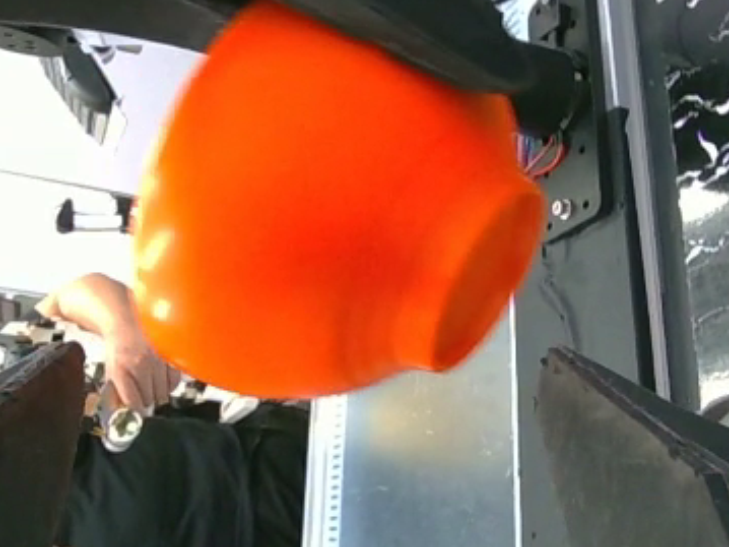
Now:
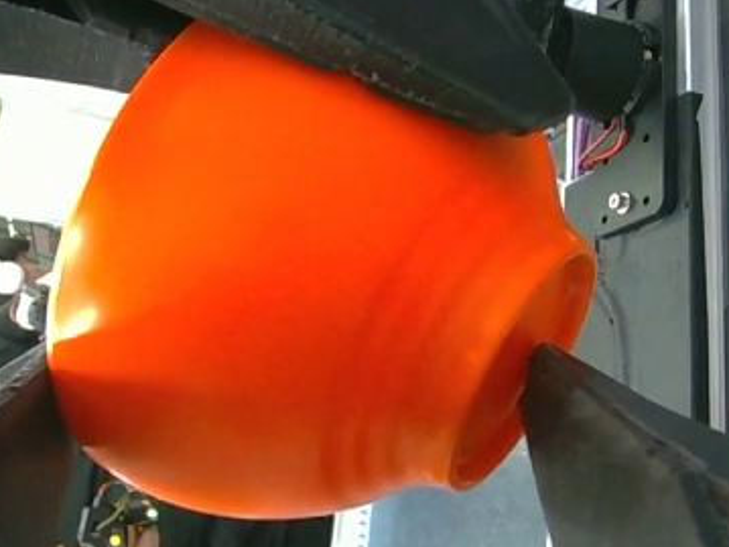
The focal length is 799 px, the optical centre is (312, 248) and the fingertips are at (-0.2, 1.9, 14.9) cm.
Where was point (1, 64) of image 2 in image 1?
[106, 24]
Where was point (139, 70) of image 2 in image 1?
[212, 35]
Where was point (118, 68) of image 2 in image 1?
[195, 32]
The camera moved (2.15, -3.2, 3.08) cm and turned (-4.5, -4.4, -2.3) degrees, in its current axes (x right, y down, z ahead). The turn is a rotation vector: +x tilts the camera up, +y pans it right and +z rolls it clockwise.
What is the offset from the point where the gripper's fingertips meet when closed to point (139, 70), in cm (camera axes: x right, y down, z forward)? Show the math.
In image 1: (212, 35)
Lens distortion: small
With the camera's turn undone = (212, 35) rotated by (4.5, 4.4, 2.3) degrees = (282, -35)
Disparity in x = 282 − 139 = 143 px
Pixels from centre = 282 − 312 = -30 px
Depth = (focal length × move right − pixels from centre × move ahead) / disparity = (799 × 2.15 − (-30) × 3.08) / 143 = (1717.85 − (-92.4)) / 143 = 1810.25 / 143 = 12.7 cm
Right of the camera = (x − centre x) × depth / focal length = (139 − 312) × 12.7 / 799 = -2.7 cm
Down from the camera = (y − centre y) × depth / focal length = (70 − 248) × 12.7 / 799 = -2.8 cm
Offset = (right, down, depth) − fingertips = (-2.7, -2.8, 12.7) − (-0.2, 1.9, 14.9) = (-2.5, -4.7, -2.2) cm
Between the fingers? no
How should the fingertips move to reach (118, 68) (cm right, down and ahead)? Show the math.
In image 1: (195, 32)
Lens distortion: small
With the camera's turn undone = (195, 32) rotated by (4.5, 4.4, 2.3) degrees = (265, -38)
Disparity in x = 265 − 118 = 147 px
Pixels from centre = 265 − 312 = -47 px
Depth = (focal length × move right − pixels from centre × move ahead) / disparity = (799 × 2.15 − (-47) × 3.08) / 147 = (1717.85 − (-144.76)) / 147 = 1862.61 / 147 = 12.7 cm
Right of the camera = (x − centre x) × depth / focal length = (118 − 312) × 12.7 / 799 = -3.1 cm
Down from the camera = (y − centre y) × depth / focal length = (68 − 248) × 12.7 / 799 = -2.9 cm
Offset = (right, down, depth) − fingertips = (-3.1, -2.9, 12.7) − (-0.2, 1.9, 14.9) = (-2.9, -4.8, -2.2) cm
Between the fingers? no
